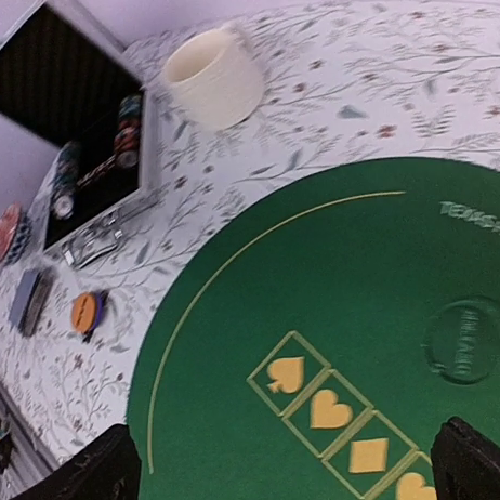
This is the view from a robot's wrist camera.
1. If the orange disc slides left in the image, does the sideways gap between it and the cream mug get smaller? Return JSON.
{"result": "no"}
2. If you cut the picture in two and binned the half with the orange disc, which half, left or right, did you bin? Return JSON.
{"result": "left"}
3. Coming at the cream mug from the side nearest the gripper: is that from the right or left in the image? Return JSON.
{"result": "right"}
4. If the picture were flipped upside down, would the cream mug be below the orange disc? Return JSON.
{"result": "yes"}
